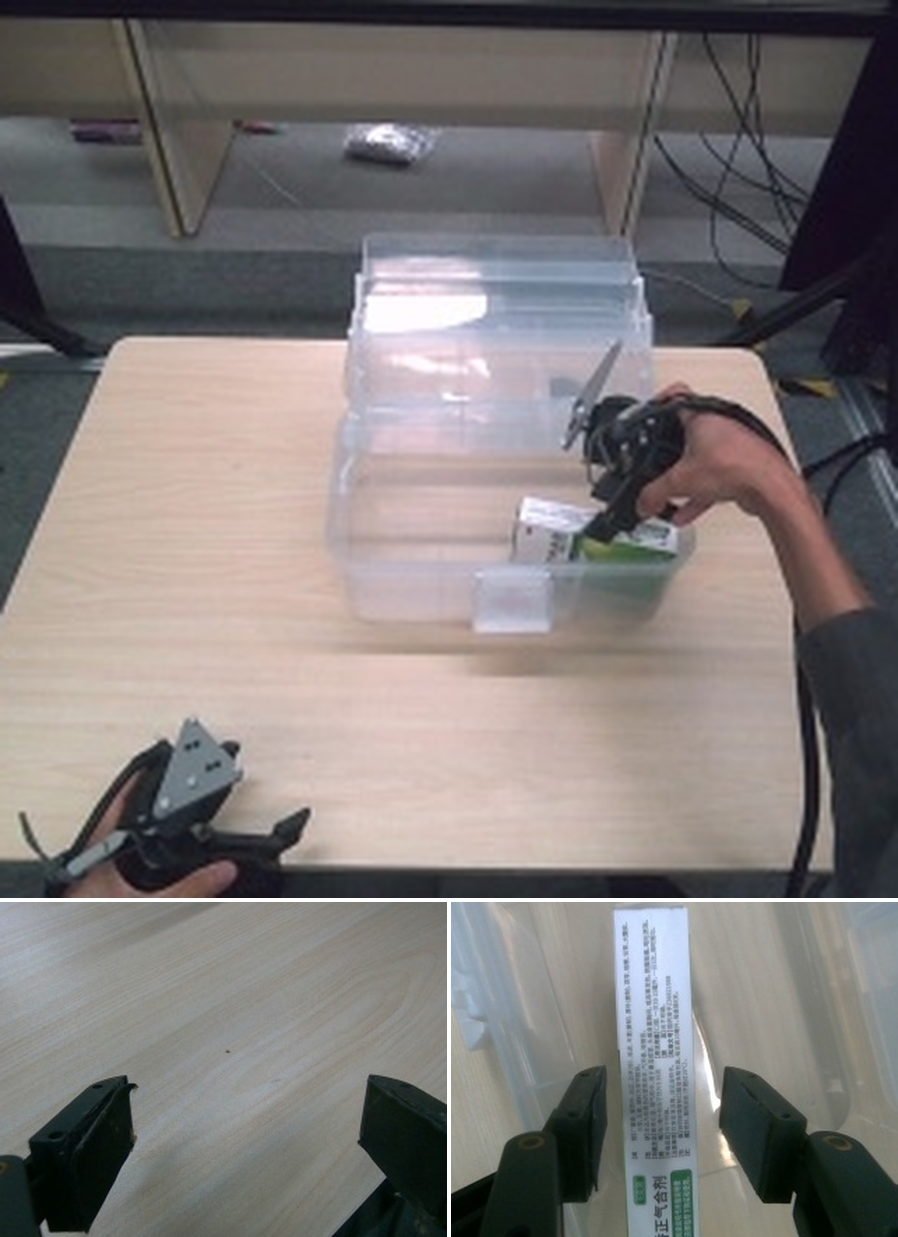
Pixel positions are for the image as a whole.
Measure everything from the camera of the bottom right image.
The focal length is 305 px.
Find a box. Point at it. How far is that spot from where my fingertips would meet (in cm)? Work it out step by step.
Where the fingertips would meet: pixel (659, 1086), depth ≈ 11.2 cm
Box: pixel (652, 1007), depth ≈ 11.1 cm
Ahead = object depth - fingertip depth = 11.1 - 11.2 = -0.1 cm
Right of the fingertips ≈ -0.3 cm
Down from the fingertips ≈ -2.9 cm
Straight-line distance = √(ahead² + right² + down²) = √((-0.1)² + (-0.3)² + (-2.9)²) = 2.9 cm
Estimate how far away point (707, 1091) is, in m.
0.21
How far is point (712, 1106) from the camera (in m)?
0.21
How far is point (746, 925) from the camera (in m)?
0.20
